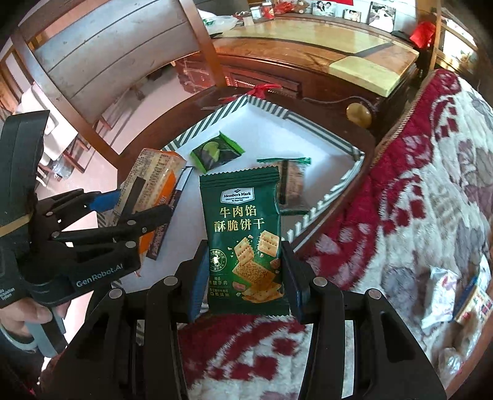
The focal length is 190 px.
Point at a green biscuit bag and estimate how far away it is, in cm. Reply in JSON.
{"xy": [243, 234], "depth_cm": 11.2}
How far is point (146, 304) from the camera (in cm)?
6.1
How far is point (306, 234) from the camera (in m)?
0.197
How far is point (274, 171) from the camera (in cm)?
11.8
